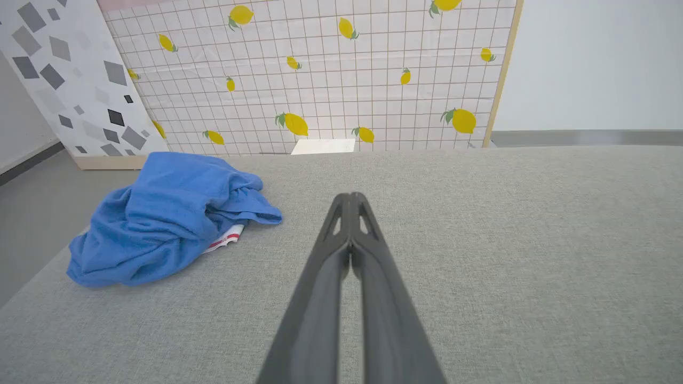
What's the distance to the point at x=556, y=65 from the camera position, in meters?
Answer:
~0.916 m
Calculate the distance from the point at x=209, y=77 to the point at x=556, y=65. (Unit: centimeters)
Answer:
~123.5 cm
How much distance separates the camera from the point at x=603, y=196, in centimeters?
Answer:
~30.2 cm
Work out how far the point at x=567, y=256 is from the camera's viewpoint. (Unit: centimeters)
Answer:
~23.8 cm
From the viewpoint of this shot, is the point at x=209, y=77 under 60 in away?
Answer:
yes
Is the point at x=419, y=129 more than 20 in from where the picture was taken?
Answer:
yes
